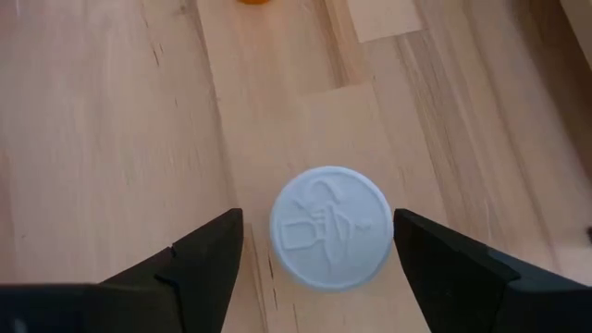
(1) Set the gripper width for the white-capped pink bottle located at 330,227: how wide is it? Tell me briefly.
Solution: About 3.7 centimeters across.
(2) What depth would a depth sensor at the camera report for the white-capped pink bottle located at 330,227? Tell me briefly.
Solution: Roughly 9.0 centimeters.
